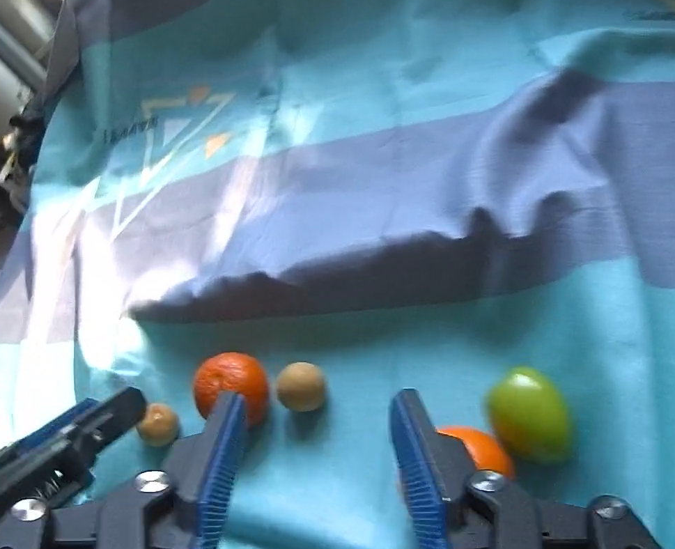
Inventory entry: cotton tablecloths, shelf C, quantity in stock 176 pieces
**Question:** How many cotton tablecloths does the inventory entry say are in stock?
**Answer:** 176 pieces

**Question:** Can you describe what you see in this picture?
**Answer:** My gripper is reaching over a striped teal and greyish-blue cloth with two orange fruits, a green fruit and two small tan balls on it.

**Question:** How far do you reckon the point at <440, 90> is from the green fruit at <529, 415>, in cm? Answer in JSON.
**Answer:** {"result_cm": 24.7}

**Question:** Measure how much further back the point at <56, 44> is relative to the point at <626, 134>. (in cm) Answer in JSON.
**Answer:** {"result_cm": 24.8}

**Question:** For the point at <435, 150> and the green fruit at <529, 415>, whose distance to the camera is larger? Answer in JSON.
**Answer:** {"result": "point at <435, 150>"}

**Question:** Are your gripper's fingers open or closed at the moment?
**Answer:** The gripper's fingers are open, with a gap between them.

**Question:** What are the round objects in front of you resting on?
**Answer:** A striped teal and greyish-blue cloth

